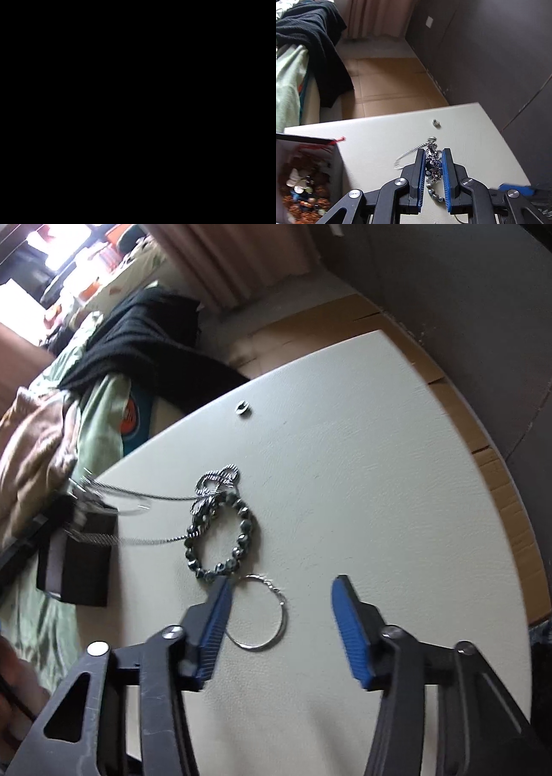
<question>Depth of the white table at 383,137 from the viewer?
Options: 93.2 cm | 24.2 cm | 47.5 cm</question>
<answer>24.2 cm</answer>
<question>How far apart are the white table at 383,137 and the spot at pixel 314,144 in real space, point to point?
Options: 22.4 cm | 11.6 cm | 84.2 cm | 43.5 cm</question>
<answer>11.6 cm</answer>
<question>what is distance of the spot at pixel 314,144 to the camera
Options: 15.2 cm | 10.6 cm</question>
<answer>15.2 cm</answer>
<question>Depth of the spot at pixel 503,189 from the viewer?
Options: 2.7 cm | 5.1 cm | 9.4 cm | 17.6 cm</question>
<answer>17.6 cm</answer>
